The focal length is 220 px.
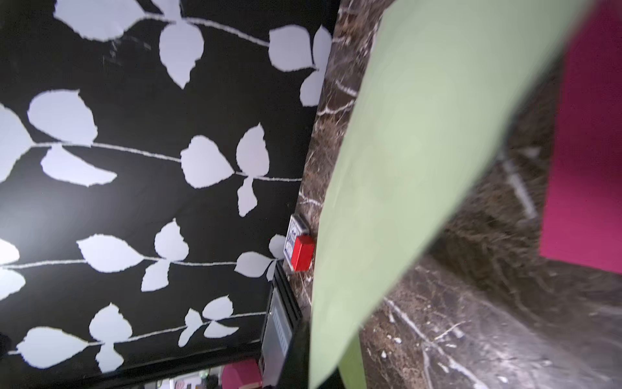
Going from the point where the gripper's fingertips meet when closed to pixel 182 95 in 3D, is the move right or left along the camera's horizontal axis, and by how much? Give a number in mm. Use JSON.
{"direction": "left", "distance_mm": 222}

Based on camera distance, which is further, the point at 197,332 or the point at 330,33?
the point at 197,332

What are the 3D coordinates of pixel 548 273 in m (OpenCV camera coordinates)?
(0.151, 0.043, 0.136)

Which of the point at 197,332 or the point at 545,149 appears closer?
the point at 545,149

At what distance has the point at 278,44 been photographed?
41.1cm

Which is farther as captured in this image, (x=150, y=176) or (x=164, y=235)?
(x=164, y=235)

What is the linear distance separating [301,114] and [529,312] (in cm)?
43.9

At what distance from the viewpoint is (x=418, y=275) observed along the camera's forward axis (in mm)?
214

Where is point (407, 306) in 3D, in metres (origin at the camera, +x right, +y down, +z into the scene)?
(0.102, 0.101, 0.222)

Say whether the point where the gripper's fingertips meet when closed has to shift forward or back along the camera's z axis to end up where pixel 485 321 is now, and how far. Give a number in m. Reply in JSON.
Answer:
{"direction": "forward", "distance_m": 0.069}

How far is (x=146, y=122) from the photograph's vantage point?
382 millimetres

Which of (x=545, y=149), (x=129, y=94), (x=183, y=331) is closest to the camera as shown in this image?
(x=545, y=149)

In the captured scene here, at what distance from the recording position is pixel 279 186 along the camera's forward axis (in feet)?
1.697

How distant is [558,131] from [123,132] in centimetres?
53.4

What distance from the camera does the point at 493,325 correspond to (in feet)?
0.522

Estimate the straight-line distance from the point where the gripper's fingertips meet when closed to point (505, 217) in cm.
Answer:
16.0

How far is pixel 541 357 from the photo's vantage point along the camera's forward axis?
0.137 metres

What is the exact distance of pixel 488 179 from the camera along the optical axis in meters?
0.168

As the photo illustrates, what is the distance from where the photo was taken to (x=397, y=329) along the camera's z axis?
0.759ft

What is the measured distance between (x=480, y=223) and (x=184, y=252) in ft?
1.743

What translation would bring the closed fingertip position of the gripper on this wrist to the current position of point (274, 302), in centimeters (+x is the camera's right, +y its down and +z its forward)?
(-8.7, 20.2, 47.8)

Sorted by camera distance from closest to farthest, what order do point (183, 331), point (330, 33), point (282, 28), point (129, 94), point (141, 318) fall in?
1. point (129, 94)
2. point (282, 28)
3. point (330, 33)
4. point (141, 318)
5. point (183, 331)

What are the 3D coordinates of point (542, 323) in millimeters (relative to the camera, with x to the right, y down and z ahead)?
(149, 73, 138)

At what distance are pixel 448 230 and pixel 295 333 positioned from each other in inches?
6.76

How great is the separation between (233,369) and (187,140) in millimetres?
616

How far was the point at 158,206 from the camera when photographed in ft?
1.437

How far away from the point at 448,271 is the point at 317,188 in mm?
259
